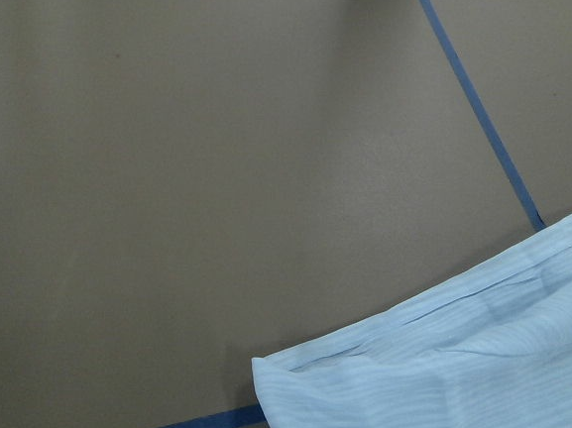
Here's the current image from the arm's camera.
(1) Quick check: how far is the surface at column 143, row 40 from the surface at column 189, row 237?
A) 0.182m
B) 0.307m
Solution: A)
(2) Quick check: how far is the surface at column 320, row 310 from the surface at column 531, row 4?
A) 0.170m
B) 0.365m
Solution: B)
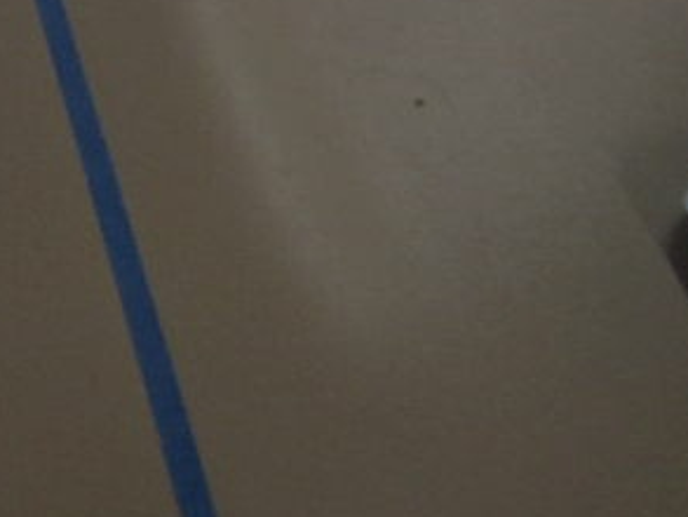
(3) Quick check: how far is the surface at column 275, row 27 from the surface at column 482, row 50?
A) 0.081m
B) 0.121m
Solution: A)
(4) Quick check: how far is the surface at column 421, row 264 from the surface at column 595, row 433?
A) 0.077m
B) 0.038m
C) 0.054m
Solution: A)
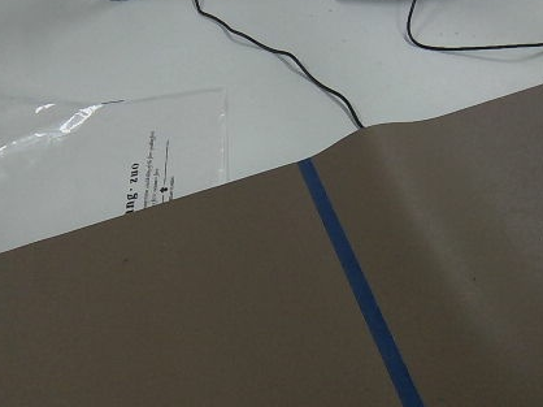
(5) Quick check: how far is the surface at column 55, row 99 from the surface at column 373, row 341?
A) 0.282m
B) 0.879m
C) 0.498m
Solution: C)
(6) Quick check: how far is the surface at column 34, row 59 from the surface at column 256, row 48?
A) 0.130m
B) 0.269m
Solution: B)
